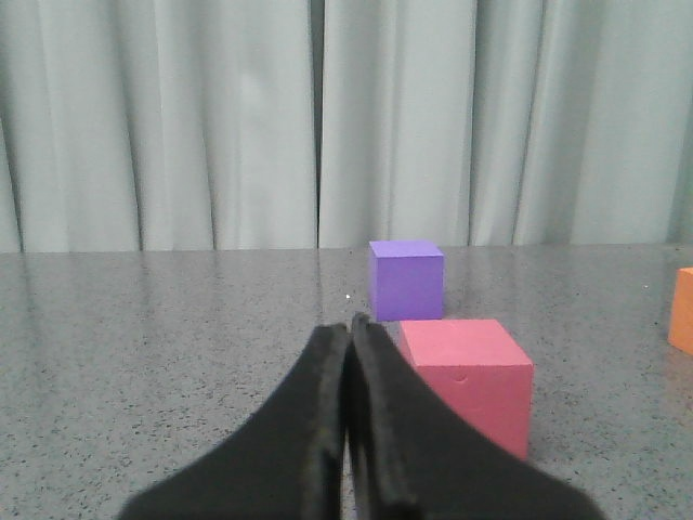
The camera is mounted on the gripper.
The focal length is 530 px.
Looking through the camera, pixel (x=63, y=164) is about 27 inches away.
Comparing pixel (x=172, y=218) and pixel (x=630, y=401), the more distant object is pixel (x=172, y=218).
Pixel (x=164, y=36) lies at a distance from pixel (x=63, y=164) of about 8 inches.
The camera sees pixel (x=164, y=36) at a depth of 26 inches.
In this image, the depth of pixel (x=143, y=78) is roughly 27 inches.
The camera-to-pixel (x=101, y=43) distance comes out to 26 inches.
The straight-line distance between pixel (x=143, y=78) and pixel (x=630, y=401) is 25 inches.
